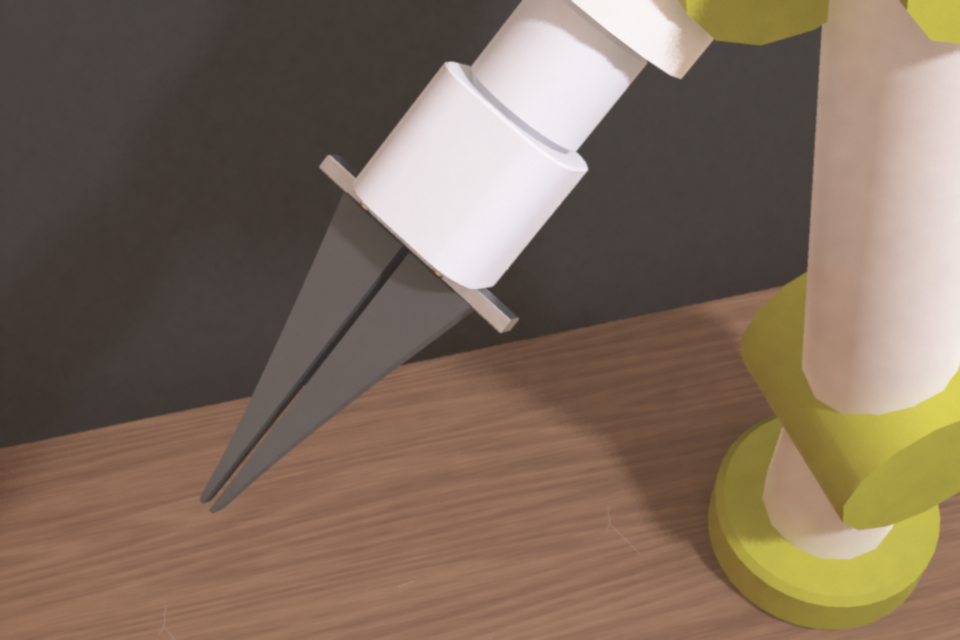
1. In terms of distance to the camera, which is greater: the surface at [847, 124] or the surface at [248, 286]?
the surface at [248, 286]
2. i need the depth for the surface at [223, 156]
82.3 centimetres
3. What's the camera depth reading for the surface at [754, 223]?
99.8 centimetres
4. What distance is the surface at [842, 302] from the camera at?
63.2 centimetres
